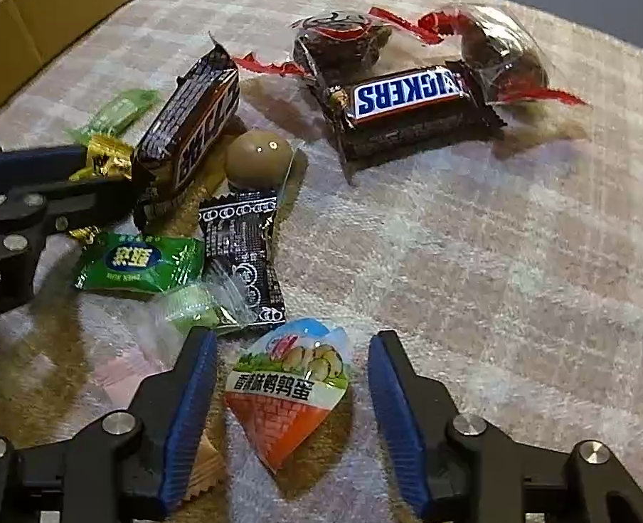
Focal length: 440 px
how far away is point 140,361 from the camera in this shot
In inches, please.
Looks like 5.1 in.
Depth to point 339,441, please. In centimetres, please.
Estimated at 11.8 cm.
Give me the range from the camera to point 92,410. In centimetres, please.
I'd estimate 12.3 cm.
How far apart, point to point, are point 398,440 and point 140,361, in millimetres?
It comes to 85 mm.
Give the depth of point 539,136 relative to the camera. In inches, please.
6.9 in.
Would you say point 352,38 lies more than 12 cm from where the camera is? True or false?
True
